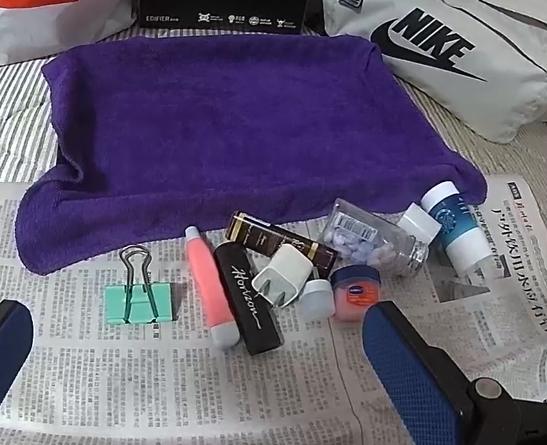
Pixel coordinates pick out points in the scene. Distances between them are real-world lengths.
(1) how far is it the spot at pixel (x=494, y=236) to the spot at pixel (x=0, y=372)
A rough figure will do.
Solution: about 15 inches
(2) What's the camera depth reading for the spot at pixel (x=179, y=227)? A rough figure will do.
Solution: about 11 inches
(3) Roughly how far is the spot at pixel (x=8, y=403) from the spot at pixel (x=445, y=321) in the actual scene? A rough figure will do.
Solution: about 12 inches
(4) the spot at pixel (x=8, y=403) further than 5 inches from cam
Solution: yes
(5) Work out how far the spot at pixel (x=493, y=192) is from the camera's viewpoint. A rough figure will do.
Solution: about 14 inches
(6) Camera-to-spot at pixel (x=81, y=163) range? A rough figure will do.
Solution: about 10 inches
(7) Quick one: depth of the spot at pixel (x=494, y=236)? A rough figure will do.
Solution: about 13 inches
